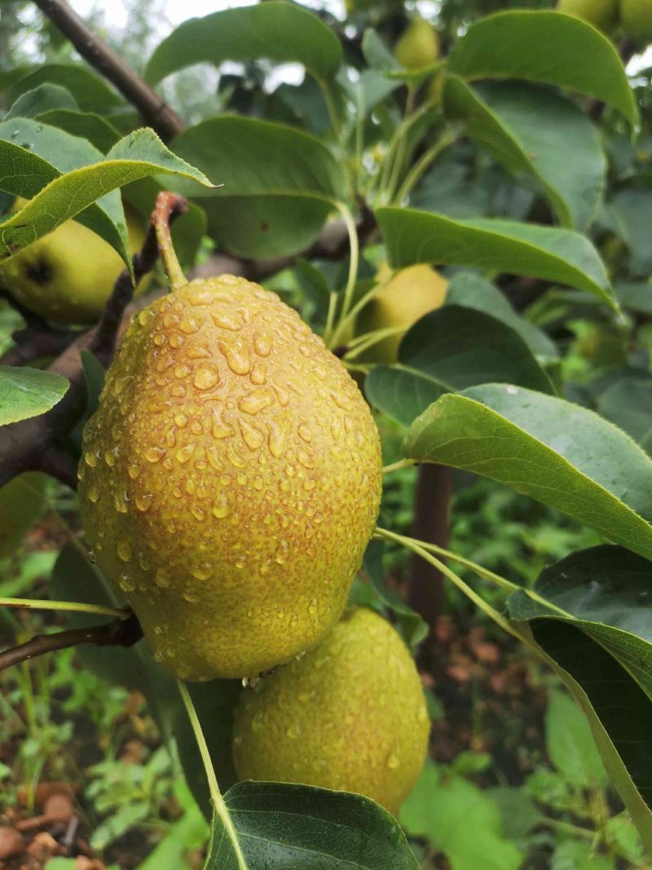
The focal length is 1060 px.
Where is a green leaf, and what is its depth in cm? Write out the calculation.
Position in the image: (151, 677)
Edges: (56, 562), (234, 779)
Span in pixels = sqrt((234 - 56)^2 + (779 - 562)^2) = 281 px
Real span ≈ 8.2 cm
Depth = focal length * real span / span in pixels = 1060 * 8.2 / 281 = 30.9 cm
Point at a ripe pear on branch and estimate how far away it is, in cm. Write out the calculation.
Position in the image: (229, 476)
Edges: (166, 194), (246, 674)
Span in pixels = sqrt((246 - 166)^2 + (674 - 194)^2) = 487 px
Real span ≈ 10.3 cm
Depth = focal length * real span / span in pixels = 1060 * 10.3 / 487 = 22.4 cm
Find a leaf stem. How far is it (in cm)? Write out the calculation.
Position in the image: (352, 256)
Edges: (343, 203), (345, 315)
Span in pixels = sqrt((345 - 343)^2 + (315 - 203)^2) = 112 px
Real span ≈ 3.7 cm
Depth = focal length * real span / span in pixels = 1060 * 3.7 / 112 = 35.0 cm
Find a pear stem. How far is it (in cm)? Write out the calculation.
Position in the image: (166, 236)
Edges: (165, 191), (173, 289)
Span in pixels = sqrt((173 - 165)^2 + (289 - 191)^2) = 98 px
Real span ≈ 2.3 cm
Depth = focal length * real span / span in pixels = 1060 * 2.3 / 98 = 24.9 cm
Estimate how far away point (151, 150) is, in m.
0.200
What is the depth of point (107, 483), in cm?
22.6
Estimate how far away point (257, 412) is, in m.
0.221
